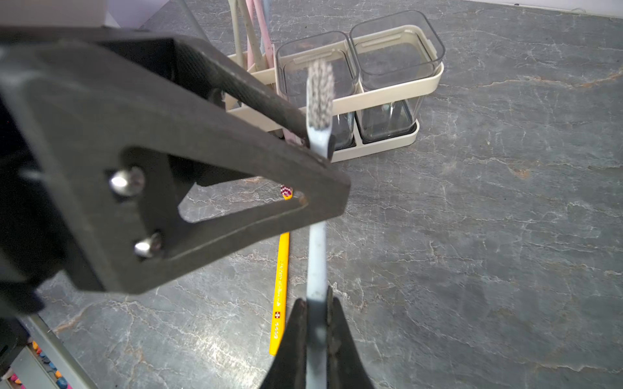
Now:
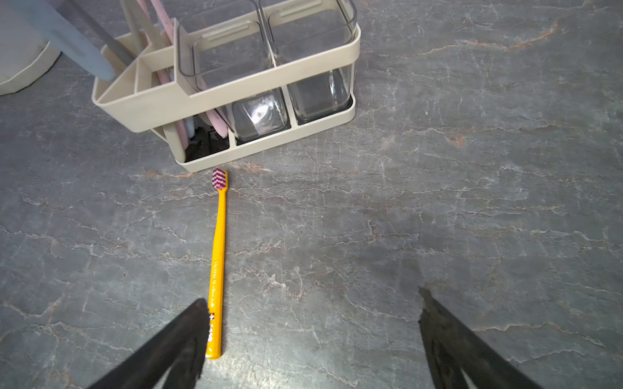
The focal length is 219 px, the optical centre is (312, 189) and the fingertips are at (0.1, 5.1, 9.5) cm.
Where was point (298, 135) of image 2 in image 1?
[360, 153]
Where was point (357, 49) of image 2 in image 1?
[436, 83]
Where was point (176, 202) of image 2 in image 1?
[243, 203]
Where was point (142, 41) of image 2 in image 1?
[244, 62]
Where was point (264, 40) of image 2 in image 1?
[351, 68]
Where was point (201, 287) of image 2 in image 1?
[265, 285]
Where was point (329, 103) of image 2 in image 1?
[393, 127]
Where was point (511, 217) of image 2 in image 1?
[582, 255]
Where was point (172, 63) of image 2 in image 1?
[271, 83]
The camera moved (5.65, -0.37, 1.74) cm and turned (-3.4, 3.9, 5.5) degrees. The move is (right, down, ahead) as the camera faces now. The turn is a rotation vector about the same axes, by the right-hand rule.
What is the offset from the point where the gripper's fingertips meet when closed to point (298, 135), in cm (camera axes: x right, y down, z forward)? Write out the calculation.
Match in image 1: (360, 153)
Lens distortion: small
Without the rotation = (360, 153) rotated by (3.4, -3.9, -5.5) degrees = (341, 136)
Shift in x = 341 - 298 = 43 px
Pixels from centre = 341 - 312 = 29 px
Depth = (focal length * move right - pixels from centre * move ahead) / shift = (219 * 5.65 - 29 * 1.74) / 43 = (1237.35 - 50.46) / 43 = 1186.89 / 43 = 27.6 cm
Right of the camera: about -1.9 cm
Down from the camera: about -6.4 cm
Offset = (right, down, depth) - fingertips = (-1.9, -6.4, 27.6) - (0.1, 5.1, 9.5) = (-2.0, -11.5, 18.1) cm
Between the fingers? no
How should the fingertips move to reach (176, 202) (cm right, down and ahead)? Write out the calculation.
Match in image 1: (243, 203)
Lens distortion: small
Without the rotation = (243, 203) rotated by (3.4, -3.9, -5.5) degrees = (228, 198)
Shift in x = 228 - 176 = 52 px
Pixels from centre = 228 - 312 = -84 px
Depth = (focal length * move right - pixels from centre * move ahead) / shift = (219 * 5.65 - (-84) * 1.74) / 52 = (1237.35 - (-146.16)) / 52 = 1383.51 / 52 = 26.6 cm
Right of the camera = (x - centre x) * depth / focal length = (176 - 312) * 26.6 / 219 = -16.5 cm
Down from the camera = (y - centre y) * depth / focal length = (202 - 189) * 26.6 / 219 = 1.6 cm
Offset = (right, down, depth) - fingertips = (-16.5, 1.6, 26.6) - (0.1, 5.1, 9.5) = (-16.6, -3.5, 17.1) cm
Between the fingers? no
